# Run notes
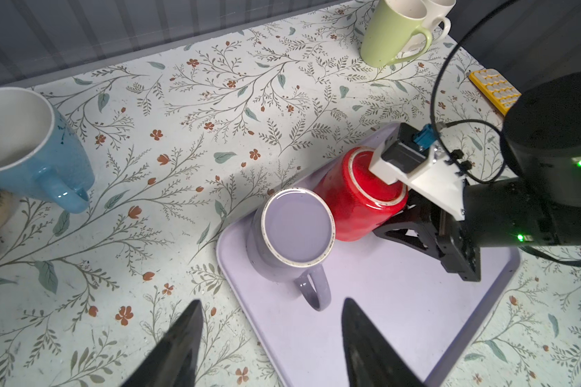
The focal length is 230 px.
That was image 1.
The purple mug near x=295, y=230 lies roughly 13.1 cm from the fingertips.
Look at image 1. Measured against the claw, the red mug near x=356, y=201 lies right.
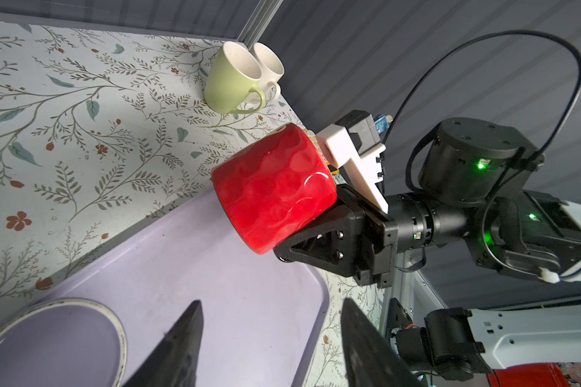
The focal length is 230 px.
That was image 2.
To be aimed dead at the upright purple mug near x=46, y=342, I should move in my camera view down.
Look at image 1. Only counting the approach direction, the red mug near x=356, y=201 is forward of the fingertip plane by 14.1 cm.
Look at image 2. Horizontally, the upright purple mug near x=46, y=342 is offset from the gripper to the left.
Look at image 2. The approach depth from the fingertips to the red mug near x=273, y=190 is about 9.6 cm.
